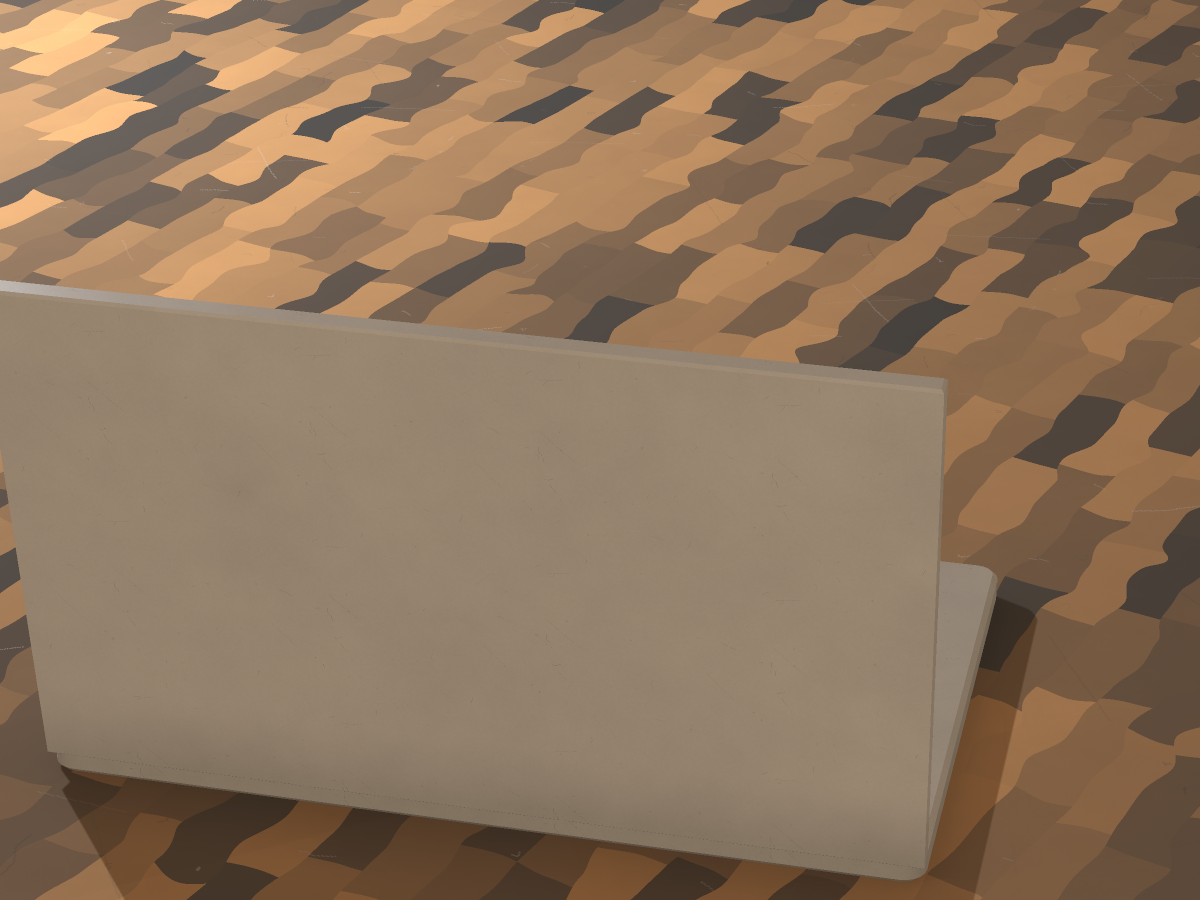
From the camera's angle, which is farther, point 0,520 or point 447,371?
point 0,520

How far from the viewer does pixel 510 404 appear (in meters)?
1.019

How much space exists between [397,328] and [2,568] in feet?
1.087

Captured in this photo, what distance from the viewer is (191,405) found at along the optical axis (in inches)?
41.26

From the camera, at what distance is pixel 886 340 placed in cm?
148.9

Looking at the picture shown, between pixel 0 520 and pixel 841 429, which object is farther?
pixel 0 520

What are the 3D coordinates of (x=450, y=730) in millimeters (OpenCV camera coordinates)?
(-50, 94, 1102)

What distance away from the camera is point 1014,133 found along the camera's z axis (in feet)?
5.664

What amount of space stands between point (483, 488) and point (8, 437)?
0.160m

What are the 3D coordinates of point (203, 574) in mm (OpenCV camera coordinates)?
(-131, 41, 1087)

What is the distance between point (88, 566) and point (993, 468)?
436 mm

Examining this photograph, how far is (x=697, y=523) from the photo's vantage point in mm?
1029

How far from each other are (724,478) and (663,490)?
0.81 inches

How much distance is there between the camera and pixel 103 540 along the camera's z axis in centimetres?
108.9

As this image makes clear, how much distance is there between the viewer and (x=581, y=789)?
1104 millimetres

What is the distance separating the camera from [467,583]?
3.491 feet

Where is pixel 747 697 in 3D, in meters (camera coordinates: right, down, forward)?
(0.048, 0.080, 1.065)

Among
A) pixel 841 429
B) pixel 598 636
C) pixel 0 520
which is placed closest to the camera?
pixel 841 429

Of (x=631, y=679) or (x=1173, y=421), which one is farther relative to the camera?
(x=1173, y=421)

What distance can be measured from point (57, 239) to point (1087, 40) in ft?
2.026

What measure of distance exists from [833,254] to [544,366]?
23.16 inches

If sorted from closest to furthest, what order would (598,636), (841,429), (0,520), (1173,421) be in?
(841,429) < (598,636) < (0,520) < (1173,421)

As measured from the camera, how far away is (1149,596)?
1.276m
